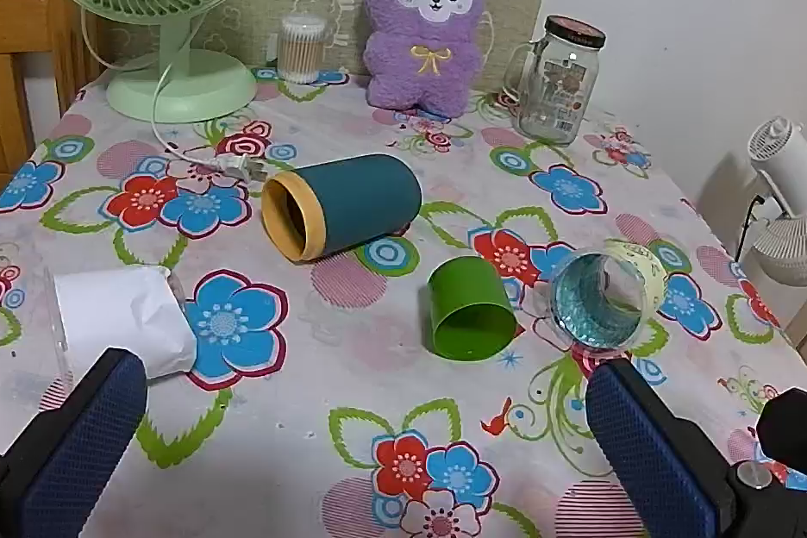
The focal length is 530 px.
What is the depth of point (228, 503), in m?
0.226
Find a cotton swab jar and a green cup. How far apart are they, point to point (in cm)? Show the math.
Cotton swab jar: pixel (303, 29), depth ≈ 60.3 cm
Green cup: pixel (475, 283), depth ≈ 31.1 cm
Difference in the image plane ≈ 28.7 cm
Depth difference = 60.3 - 31.1 = 29.2 cm
Straight-line distance = √(difference in the image plane² + depth difference²) = √(28.7² + 29.2²) = 40.9 cm
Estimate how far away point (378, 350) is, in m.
0.322
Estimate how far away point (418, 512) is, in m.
0.235
